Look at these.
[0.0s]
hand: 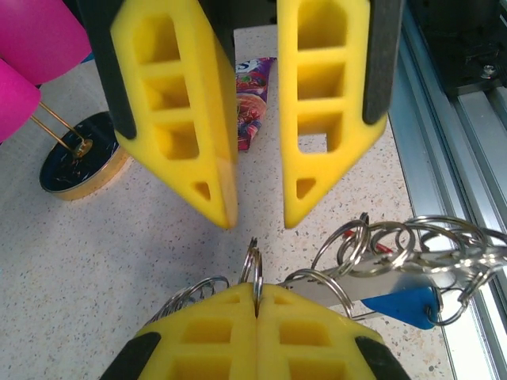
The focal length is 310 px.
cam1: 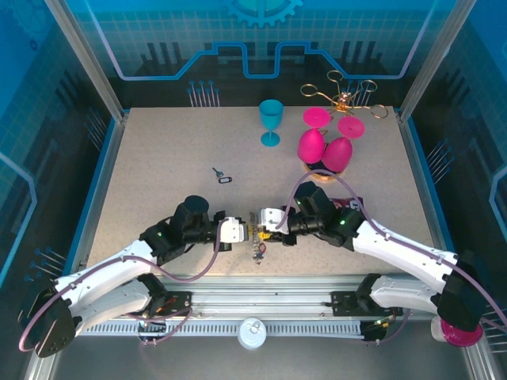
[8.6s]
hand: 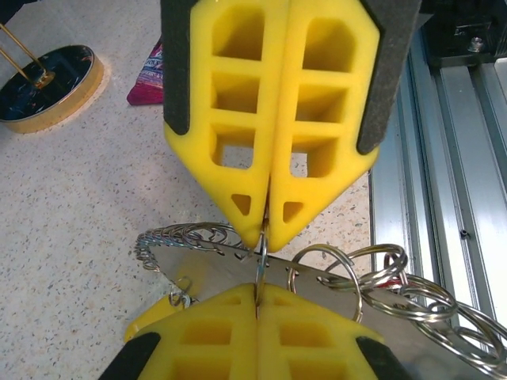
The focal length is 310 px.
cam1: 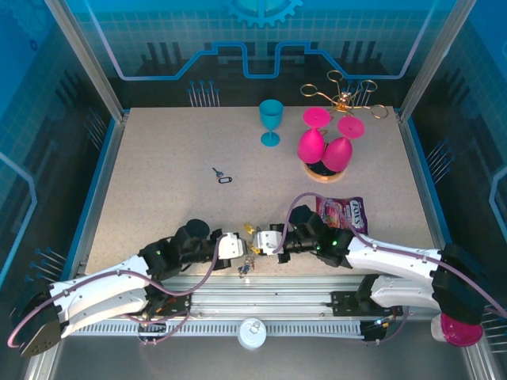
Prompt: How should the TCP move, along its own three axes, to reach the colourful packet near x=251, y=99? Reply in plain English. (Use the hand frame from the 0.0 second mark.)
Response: Getting the fingertips onto the colourful packet near x=251, y=99 requires moving 0.9 cm to the left, 0.2 cm up and 30.7 cm forward.

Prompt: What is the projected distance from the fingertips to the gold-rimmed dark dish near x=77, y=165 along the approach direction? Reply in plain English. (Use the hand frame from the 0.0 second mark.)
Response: The along-axis distance from the fingertips to the gold-rimmed dark dish near x=77, y=165 works out to 33.0 cm.

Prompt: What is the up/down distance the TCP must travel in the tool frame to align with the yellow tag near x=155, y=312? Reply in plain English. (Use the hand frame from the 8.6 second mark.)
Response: In the eye-in-hand camera, the up/down gap between the gripper's aim and the yellow tag near x=155, y=312 is 10.1 cm down.

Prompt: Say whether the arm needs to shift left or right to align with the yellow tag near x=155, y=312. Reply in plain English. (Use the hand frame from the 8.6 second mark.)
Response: The yellow tag near x=155, y=312 is positioned to the gripper's left.

